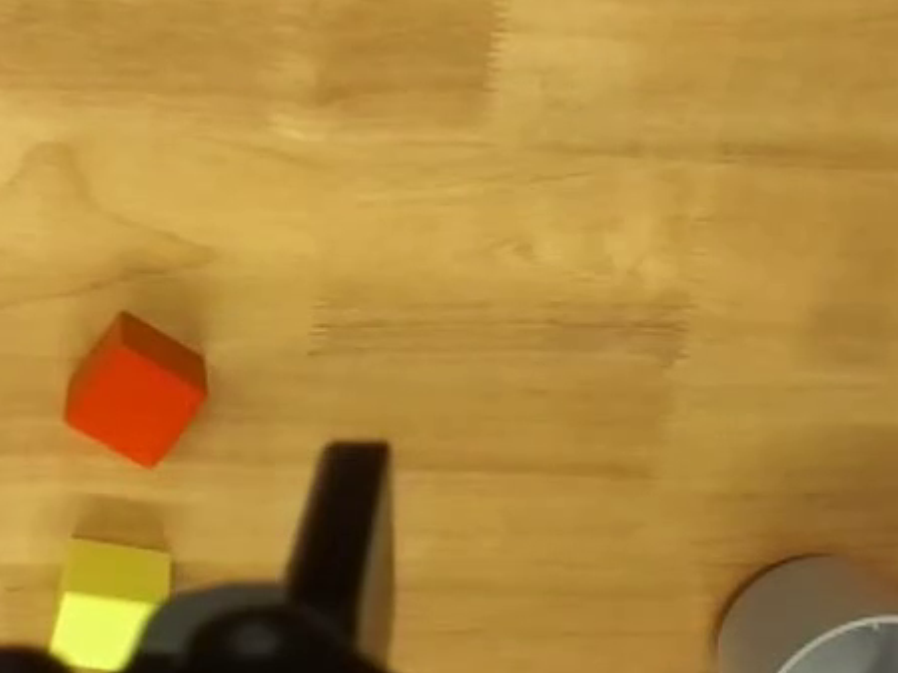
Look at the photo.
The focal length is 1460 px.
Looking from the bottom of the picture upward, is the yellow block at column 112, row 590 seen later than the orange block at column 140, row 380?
no

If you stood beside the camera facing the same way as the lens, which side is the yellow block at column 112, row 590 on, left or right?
left

